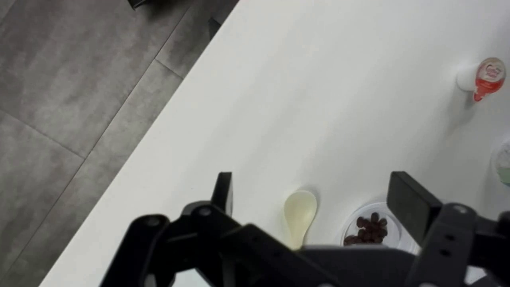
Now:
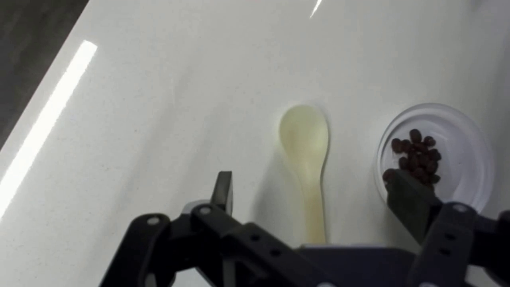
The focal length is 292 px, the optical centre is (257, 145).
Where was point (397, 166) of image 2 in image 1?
[356, 234]
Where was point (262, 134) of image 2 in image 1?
[273, 203]
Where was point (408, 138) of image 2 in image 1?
[369, 217]
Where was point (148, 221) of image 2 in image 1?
on the gripper
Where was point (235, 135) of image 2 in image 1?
[256, 202]
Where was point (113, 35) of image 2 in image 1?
[187, 126]
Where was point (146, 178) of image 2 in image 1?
hidden
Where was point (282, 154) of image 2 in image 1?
[283, 217]
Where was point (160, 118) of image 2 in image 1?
[210, 185]
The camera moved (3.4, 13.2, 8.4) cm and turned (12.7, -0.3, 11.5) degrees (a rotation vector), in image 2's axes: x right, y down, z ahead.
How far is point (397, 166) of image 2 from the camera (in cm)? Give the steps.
In image 1: (356, 234)
Lens distortion: small
With the camera's turn undone = (356, 234) rotated by (-12.7, 0.3, -11.5) degrees = (391, 286)
Shift in y = 286 - 166 = 120 px
Pixels from centre = 286 - 145 = 141 px
Depth = (focal length * move down - pixels from centre * move ahead) / shift = (292 * 13.2 - 141 * 8.4) / 120 = (3854.4 - 1184.4) / 120 = 2670 / 120 = 22.2 cm
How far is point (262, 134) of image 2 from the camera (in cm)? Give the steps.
In image 1: (273, 203)
Lens distortion: small
With the camera's turn undone = (273, 203) rotated by (-12.7, 0.3, -11.5) degrees = (295, 269)
Shift in y = 269 - 134 = 135 px
Pixels from centre = 269 - 145 = 124 px
Depth = (focal length * move down - pixels from centre * move ahead) / shift = (292 * 13.2 - 124 * 8.4) / 135 = (3854.4 - 1041.6) / 135 = 2812.8 / 135 = 20.8 cm
